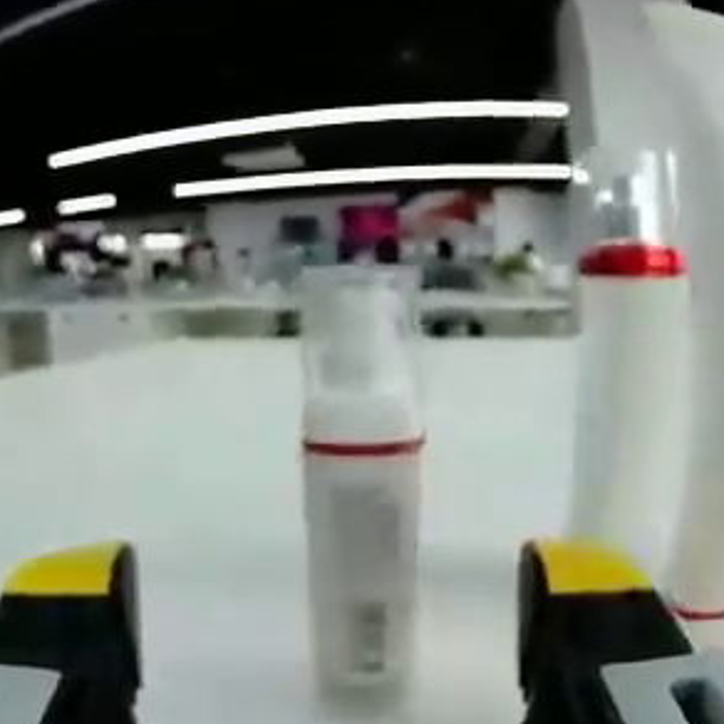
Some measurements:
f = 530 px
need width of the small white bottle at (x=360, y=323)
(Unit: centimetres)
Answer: About 2.7 centimetres, judging by the image.
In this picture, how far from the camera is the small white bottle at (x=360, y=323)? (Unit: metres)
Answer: About 0.121 metres.
